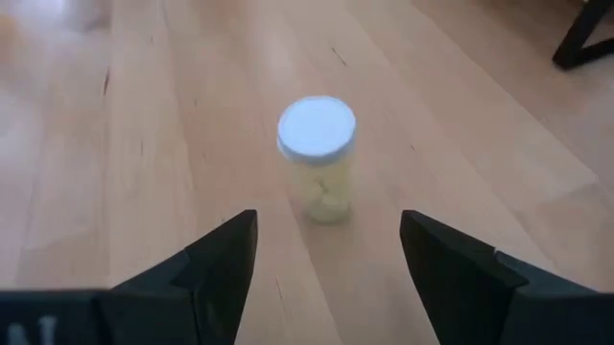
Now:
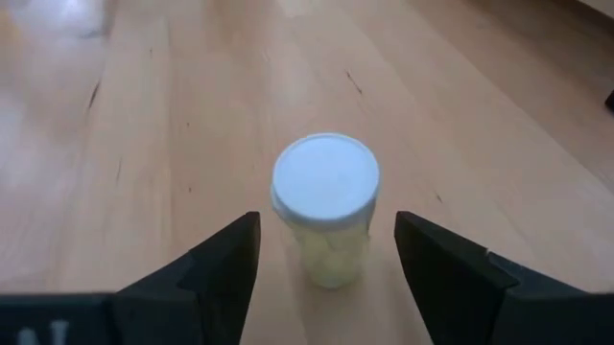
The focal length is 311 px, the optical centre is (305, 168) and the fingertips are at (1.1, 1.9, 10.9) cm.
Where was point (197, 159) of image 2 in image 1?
[208, 131]
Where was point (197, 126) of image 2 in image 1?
[203, 102]
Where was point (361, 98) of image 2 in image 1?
[345, 69]
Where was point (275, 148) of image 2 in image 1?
[275, 116]
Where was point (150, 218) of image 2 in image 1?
[175, 183]
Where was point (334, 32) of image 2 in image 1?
[319, 10]
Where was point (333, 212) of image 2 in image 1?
[322, 150]
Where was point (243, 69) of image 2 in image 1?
[239, 50]
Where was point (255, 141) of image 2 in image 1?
[257, 111]
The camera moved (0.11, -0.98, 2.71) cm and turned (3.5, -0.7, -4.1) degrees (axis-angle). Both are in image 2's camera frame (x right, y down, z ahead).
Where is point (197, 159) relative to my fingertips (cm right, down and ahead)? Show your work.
In image 1: (208, 131)
Lens distortion: small
With the camera's turn undone = (208, 131) rotated by (-3.5, 0.7, 4.1) degrees = (215, 144)
Parallax in x = 215 - 197 = 18 px
Pixels from centre = 215 - 305 = -90 px
Depth = (focal length × move right - pixels from centre × move ahead) / parallax = (311 × 0.11 - (-90) × 2.71) / 18 = (34.21 - (-243.9)) / 18 = 278.11 / 18 = 15.5 cm
Right of the camera = (x - centre x) × depth / focal length = (197 - 305) × 15.5 / 311 = -5.4 cm
Down from the camera = (y - centre y) × depth / focal length = (159 - 168) × 15.5 / 311 = -0.4 cm
From the fingertips = (right, down, depth) - fingertips = (-5.4, -0.4, 15.5) - (1.1, 1.9, 10.9) = (-6.5, -2.3, 4.6) cm
Would closing now pinch that exact spot? no
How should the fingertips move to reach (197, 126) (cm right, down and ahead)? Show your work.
In image 1: (203, 102)
Lens distortion: small
With the camera's turn undone = (203, 102) rotated by (-3.5, 0.7, 4.1) degrees = (213, 115)
Parallax in x = 213 - 197 = 16 px
Pixels from centre = 213 - 305 = -92 px
Depth = (focal length × move right - pixels from centre × move ahead) / parallax = (311 × 0.11 - (-92) × 2.71) / 16 = (34.21 - (-249.32)) / 16 = 283.53 / 16 = 17.7 cm
Right of the camera = (x - centre x) × depth / focal length = (197 - 305) × 17.7 / 311 = -6.1 cm
Down from the camera = (y - centre y) × depth / focal length = (126 - 168) × 17.7 / 311 = -2.4 cm
From the fingertips = (right, down, depth) - fingertips = (-6.1, -2.4, 17.7) - (1.1, 1.9, 10.9) = (-7.2, -4.3, 6.8) cm
Would closing now pinch that exact spot? no
